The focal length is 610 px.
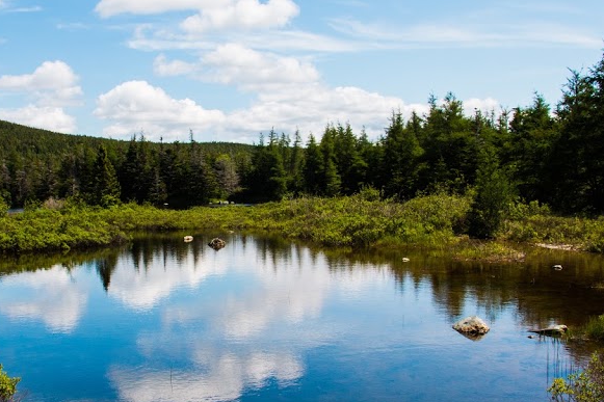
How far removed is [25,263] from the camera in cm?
3958

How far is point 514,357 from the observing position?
807 inches

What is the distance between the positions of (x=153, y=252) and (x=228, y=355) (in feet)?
89.4

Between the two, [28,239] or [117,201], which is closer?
[28,239]

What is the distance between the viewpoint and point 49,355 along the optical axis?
1980 centimetres

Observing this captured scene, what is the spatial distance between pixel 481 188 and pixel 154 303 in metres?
28.8

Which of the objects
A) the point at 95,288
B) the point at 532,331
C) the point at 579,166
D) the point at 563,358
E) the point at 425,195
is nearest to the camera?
the point at 563,358

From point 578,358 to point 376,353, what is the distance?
5949 millimetres

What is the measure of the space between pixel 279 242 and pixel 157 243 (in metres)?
10.6

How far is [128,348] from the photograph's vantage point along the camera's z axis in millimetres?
20810

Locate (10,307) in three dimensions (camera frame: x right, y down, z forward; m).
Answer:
(-13.25, 4.87, 26.33)

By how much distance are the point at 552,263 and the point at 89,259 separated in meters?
30.0

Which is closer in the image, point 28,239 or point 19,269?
point 19,269

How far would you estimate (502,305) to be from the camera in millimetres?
27685

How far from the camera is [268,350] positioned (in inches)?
821

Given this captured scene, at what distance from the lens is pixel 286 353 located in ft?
67.5

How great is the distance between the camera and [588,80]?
54725 millimetres

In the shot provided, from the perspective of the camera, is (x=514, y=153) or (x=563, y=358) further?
(x=514, y=153)

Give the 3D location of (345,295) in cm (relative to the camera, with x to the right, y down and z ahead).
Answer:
(205, 461, 3002)

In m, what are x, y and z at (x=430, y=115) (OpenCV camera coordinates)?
(16.20, -10.78, 82.68)

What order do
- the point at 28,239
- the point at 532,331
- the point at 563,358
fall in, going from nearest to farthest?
the point at 563,358, the point at 532,331, the point at 28,239

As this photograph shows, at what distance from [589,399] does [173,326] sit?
15.3m

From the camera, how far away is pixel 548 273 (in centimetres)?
3481
